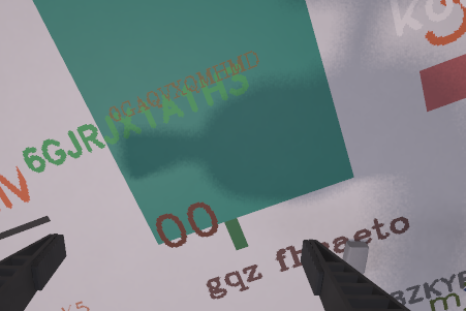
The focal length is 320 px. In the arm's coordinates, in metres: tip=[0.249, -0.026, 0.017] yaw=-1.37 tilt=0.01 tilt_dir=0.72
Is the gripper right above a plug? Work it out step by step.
Plug: at (356, 254)
Where the gripper would land: (194, 190)
Offset right in the picture ~ 0.092 m
Offset up in the picture ~ -0.033 m
Picture right, in the arm's axes = (cos(yaw), sin(yaw)) = (cos(-1.37), sin(-1.37)) = (0.199, -0.980)
Picture up, in the arm's axes = (-sin(yaw), cos(yaw)) = (0.980, 0.199)
Move = offset right * picture right + offset up * picture up = 0.092 * (0.199, -0.980) + (-0.033) * (0.980, 0.199) = (-0.014, -0.097) m
Goal = tip + move = (0.249, -0.026) + (-0.014, -0.097) = (0.235, -0.123) m
Length of the move = sqrt((-0.014)**2 + (-0.097)**2) = 0.098 m
Lined up (within 0.02 m)? 0.098 >= 0.02, so no
